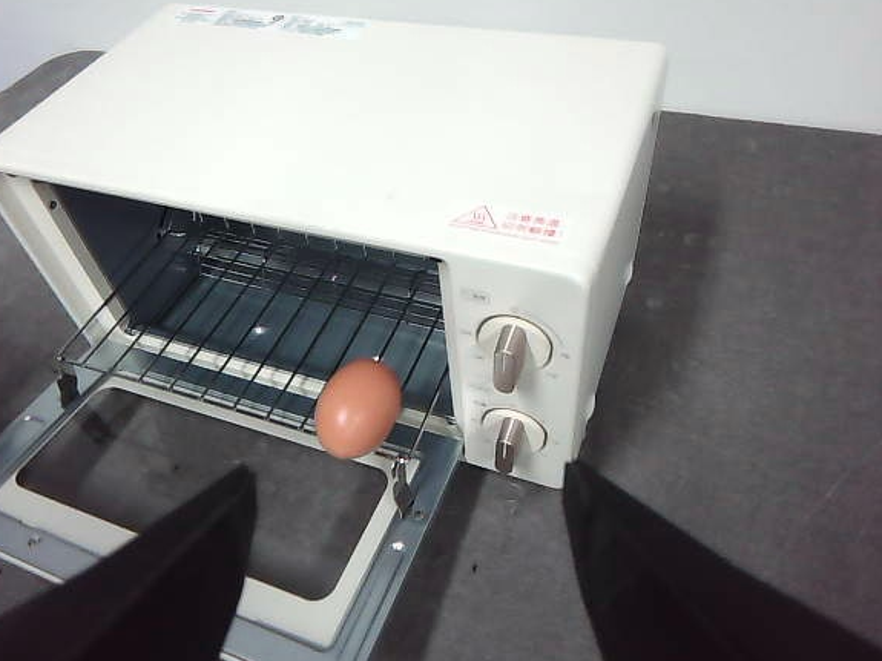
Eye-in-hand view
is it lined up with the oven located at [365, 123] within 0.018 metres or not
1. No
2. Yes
1.
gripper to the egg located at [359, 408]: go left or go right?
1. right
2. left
2.
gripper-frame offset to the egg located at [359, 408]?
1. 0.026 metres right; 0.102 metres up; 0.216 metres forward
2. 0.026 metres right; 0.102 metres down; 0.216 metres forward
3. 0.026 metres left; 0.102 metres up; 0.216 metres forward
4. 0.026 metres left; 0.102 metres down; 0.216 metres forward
4.
